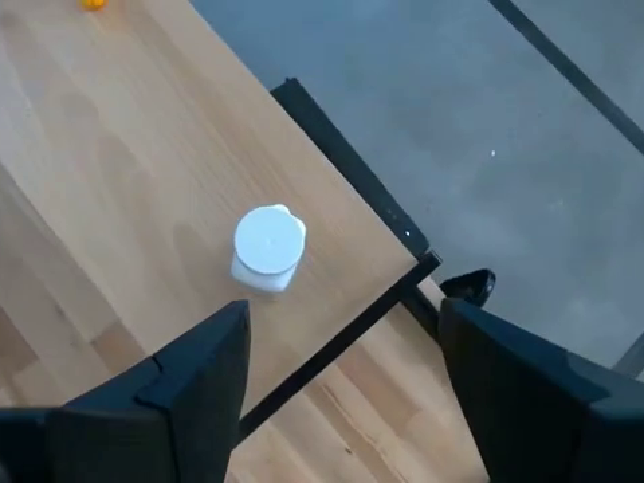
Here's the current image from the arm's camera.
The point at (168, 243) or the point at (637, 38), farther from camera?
point at (637, 38)
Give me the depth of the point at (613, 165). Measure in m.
1.565
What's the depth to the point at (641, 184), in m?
1.566
